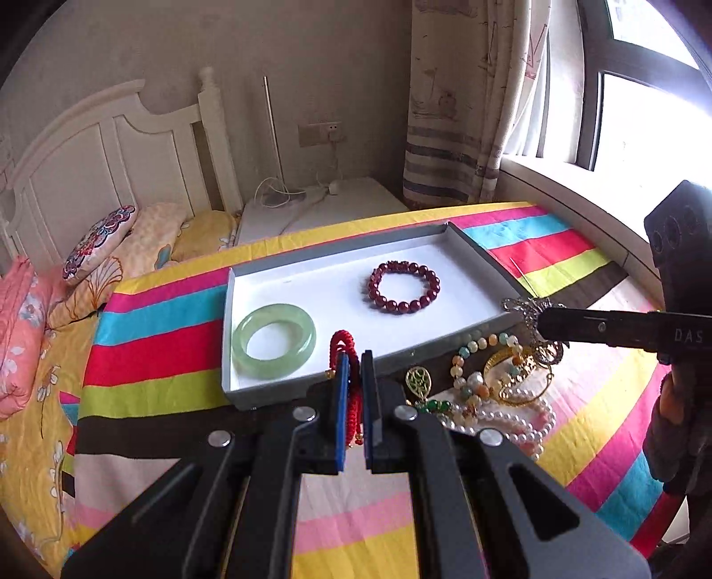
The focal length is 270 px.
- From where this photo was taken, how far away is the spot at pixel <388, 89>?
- 82.9 cm.
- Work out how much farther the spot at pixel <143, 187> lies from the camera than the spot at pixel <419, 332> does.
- 51.1 cm.
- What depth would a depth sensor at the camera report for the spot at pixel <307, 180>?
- 98.7 cm.
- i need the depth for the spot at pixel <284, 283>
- 30.8 cm.
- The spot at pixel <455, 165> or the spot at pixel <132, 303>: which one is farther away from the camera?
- The spot at pixel <455, 165>.
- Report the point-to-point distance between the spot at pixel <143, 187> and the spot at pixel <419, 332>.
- 110.0 cm.
